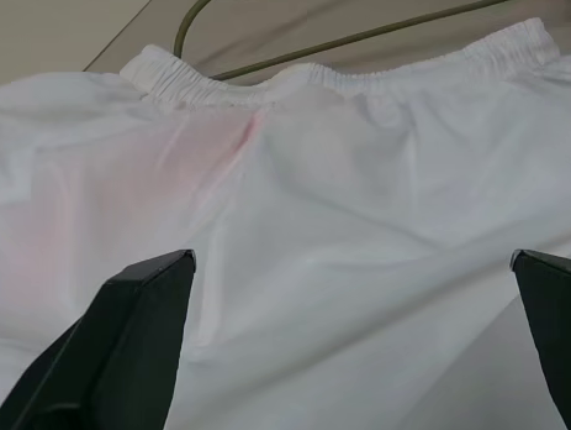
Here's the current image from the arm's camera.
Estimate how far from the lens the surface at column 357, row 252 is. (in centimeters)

The depth is 19.5cm.

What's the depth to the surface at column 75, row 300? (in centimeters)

20.0cm.

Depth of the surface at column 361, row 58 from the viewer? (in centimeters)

Looks like 30.1cm.

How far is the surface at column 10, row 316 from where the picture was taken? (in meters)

0.198m from the camera.

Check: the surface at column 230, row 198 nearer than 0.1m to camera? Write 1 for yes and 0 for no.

0

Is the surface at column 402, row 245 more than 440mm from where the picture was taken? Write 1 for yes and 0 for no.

0

